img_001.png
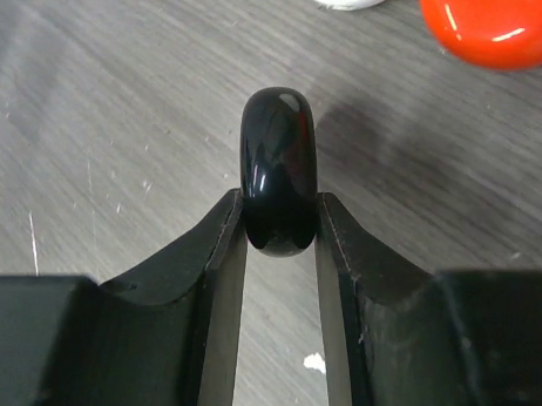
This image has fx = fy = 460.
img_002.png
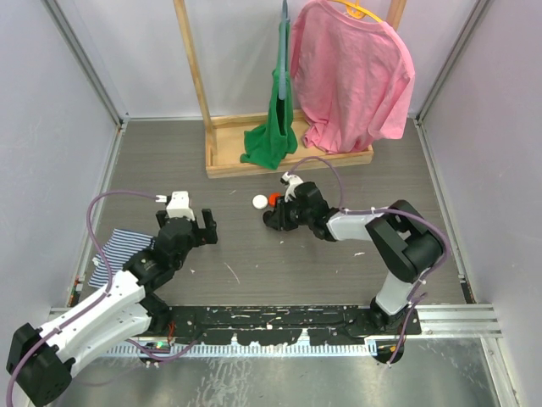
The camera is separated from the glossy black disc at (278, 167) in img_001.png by 11.6 centimetres.
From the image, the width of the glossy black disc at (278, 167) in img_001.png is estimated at 2.0 centimetres.
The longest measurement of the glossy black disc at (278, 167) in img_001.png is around 4.6 centimetres.
